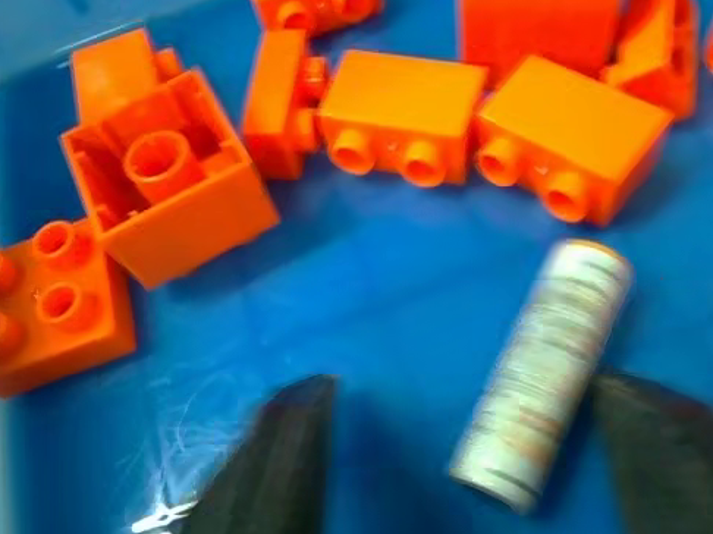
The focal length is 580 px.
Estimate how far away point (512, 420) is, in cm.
9.3
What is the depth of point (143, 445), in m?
0.11
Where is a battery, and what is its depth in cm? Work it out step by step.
Pixel: (540, 374)
Edge pixels: (502, 351), (584, 390)
Apparent span = √((584 - 502)² + (390 - 351)²) = 91 px
Real span ≈ 1.5 cm
Distance = focal length × real span / apparent span = 580 × 1.5 / 91 = 9.6 cm
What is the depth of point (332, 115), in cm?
11.8
